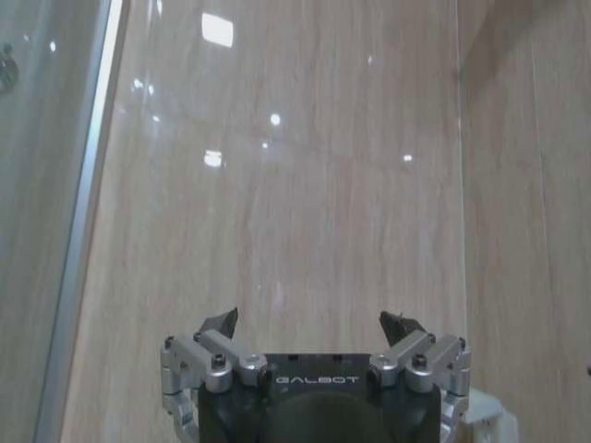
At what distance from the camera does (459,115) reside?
1040mm

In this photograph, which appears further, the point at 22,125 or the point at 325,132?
the point at 325,132

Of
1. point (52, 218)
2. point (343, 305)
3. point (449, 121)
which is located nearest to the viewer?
point (52, 218)

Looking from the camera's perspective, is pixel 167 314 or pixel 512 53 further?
pixel 512 53

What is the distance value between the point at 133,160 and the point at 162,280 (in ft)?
0.76

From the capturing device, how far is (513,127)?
842 millimetres

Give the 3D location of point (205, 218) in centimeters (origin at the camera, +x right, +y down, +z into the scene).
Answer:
(-23.1, -1.6, 75.7)

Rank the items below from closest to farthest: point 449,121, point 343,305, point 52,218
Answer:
point 52,218 < point 343,305 < point 449,121

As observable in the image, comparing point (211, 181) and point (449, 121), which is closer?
point (211, 181)

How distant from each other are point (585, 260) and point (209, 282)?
0.87 meters

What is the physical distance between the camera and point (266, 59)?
86.7cm

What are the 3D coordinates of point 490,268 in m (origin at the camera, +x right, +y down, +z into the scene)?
(0.579, 0.093, 0.881)

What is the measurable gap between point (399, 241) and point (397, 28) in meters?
0.56

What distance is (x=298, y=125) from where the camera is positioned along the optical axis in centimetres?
86.5

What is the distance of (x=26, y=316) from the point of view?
22.99 inches

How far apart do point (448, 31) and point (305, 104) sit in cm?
62.8

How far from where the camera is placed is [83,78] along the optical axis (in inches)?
28.02

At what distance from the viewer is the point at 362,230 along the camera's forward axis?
87.0 centimetres

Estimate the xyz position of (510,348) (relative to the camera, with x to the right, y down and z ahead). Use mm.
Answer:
(583, 250, 805)

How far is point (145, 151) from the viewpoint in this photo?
0.74 m

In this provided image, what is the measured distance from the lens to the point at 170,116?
0.77 metres

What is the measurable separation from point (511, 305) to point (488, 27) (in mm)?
667

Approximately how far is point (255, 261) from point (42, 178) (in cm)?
49.3
